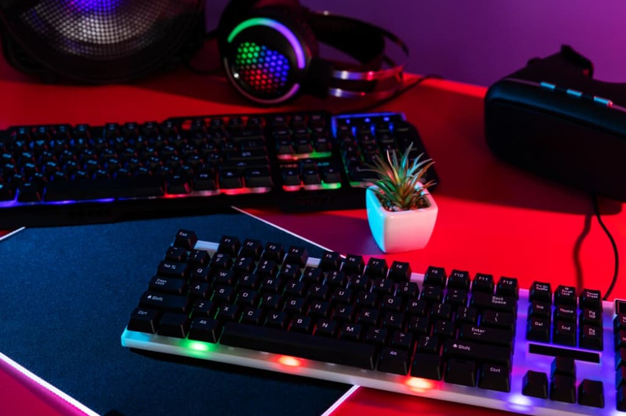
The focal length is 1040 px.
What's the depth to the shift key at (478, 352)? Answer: 72.9 centimeters
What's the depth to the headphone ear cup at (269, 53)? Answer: 103.0 centimeters
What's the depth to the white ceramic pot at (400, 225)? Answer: 84.1 centimeters
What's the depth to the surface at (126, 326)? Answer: 78.2 centimeters
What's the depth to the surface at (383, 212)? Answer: 84.1 centimeters
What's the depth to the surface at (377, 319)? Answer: 75.5 centimeters
